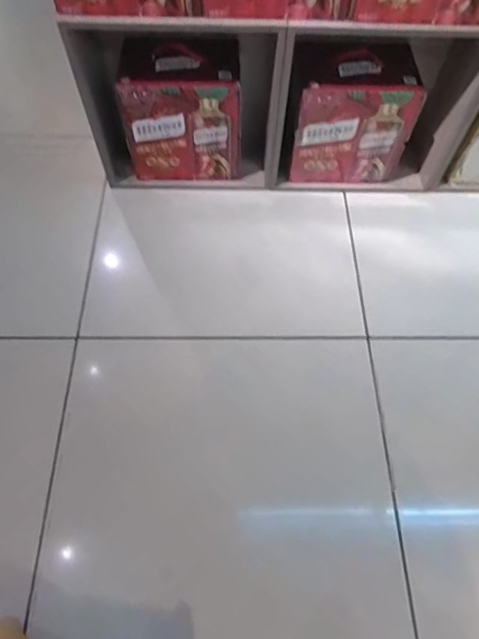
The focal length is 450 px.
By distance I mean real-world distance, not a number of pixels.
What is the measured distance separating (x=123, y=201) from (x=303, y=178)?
1.479ft

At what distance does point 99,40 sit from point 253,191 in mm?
456

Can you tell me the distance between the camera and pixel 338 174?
43.74 inches

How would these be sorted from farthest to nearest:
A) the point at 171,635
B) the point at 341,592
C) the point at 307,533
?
the point at 307,533 → the point at 341,592 → the point at 171,635

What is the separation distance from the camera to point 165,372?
0.96m

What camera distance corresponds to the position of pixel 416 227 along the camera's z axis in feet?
3.61

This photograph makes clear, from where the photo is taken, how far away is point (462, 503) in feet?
2.82

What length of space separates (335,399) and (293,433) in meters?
0.12

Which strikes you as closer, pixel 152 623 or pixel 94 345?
pixel 152 623

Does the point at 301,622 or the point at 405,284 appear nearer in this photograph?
the point at 301,622

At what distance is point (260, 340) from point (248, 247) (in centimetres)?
27.9

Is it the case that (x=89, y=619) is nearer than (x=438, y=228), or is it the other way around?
(x=89, y=619)

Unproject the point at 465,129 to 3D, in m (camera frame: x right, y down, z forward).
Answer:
(0.482, -0.407, 0.959)

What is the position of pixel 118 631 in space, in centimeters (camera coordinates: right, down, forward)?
(-19.5, 50.3, 72.3)

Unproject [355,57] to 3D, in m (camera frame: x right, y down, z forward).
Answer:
(0.237, -0.538, 0.920)

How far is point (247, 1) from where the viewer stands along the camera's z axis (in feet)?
2.48

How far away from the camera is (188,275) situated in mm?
1123

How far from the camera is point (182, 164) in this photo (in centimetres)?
107.7

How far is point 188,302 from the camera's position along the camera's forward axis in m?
1.11

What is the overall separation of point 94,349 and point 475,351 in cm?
82.4

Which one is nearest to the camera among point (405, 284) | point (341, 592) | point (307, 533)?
point (341, 592)

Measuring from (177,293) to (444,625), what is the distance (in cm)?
84.4

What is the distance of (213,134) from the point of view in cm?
100.2
